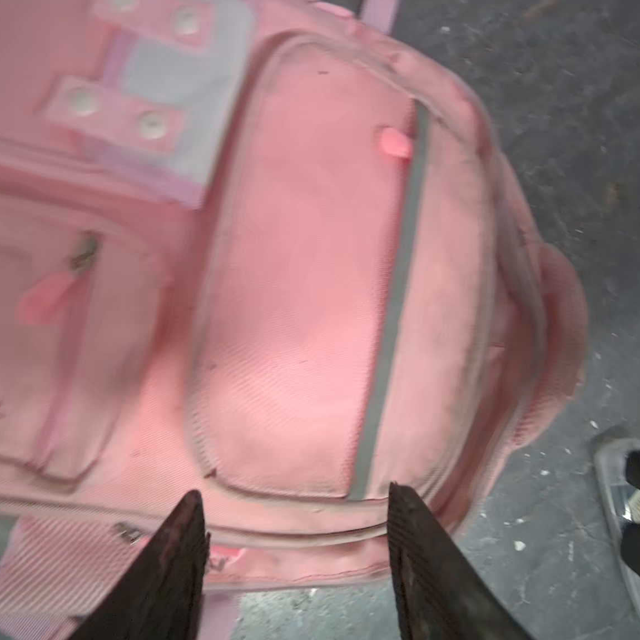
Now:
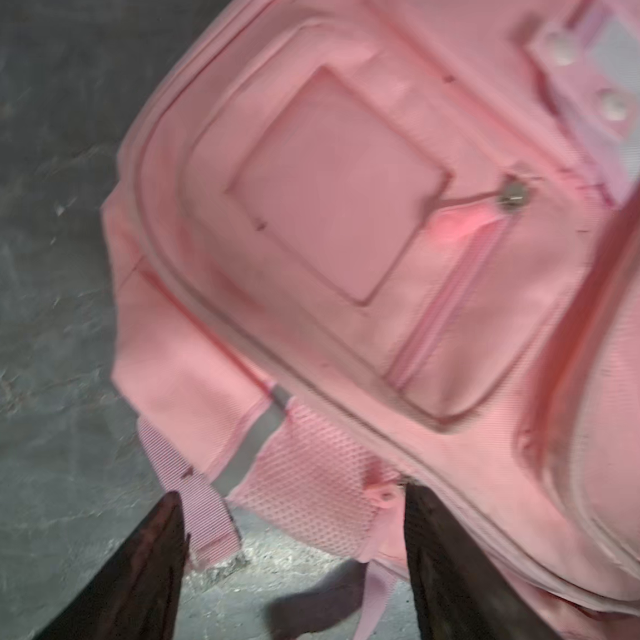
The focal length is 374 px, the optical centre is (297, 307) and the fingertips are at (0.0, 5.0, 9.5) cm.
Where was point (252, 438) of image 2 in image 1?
out of view
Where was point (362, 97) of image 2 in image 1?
out of view
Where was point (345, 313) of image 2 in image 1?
out of view
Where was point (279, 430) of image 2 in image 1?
[15, 532]
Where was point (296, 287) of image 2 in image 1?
out of view
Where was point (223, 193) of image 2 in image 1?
out of view
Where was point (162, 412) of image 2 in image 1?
out of view
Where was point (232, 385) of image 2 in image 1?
out of view
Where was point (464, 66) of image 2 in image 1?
[2, 157]
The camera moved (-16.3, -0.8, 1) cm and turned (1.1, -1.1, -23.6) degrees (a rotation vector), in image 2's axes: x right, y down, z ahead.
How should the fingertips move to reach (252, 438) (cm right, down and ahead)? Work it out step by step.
Same point in image 1: out of view, so can't triangulate
Estimated depth ≈ 17.1 cm
Right of the camera ≈ -2.1 cm
Down from the camera ≈ 5.6 cm
From the fingertips = (right, down, depth) - fingertips = (-2.1, 5.6, 17.1) - (0.0, 5.0, 9.5) = (-2.1, 0.6, 7.6) cm
Between the fingers? no
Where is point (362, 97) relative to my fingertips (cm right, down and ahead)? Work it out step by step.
Same point in image 1: out of view, so can't triangulate
Estimated depth ≈ 16.8 cm
Right of the camera ≈ 2.9 cm
Down from the camera ≈ -8.9 cm
From the fingertips = (right, down, depth) - fingertips = (2.9, -8.9, 16.8) - (0.0, 5.0, 9.5) = (2.9, -13.9, 7.3) cm
Between the fingers? no
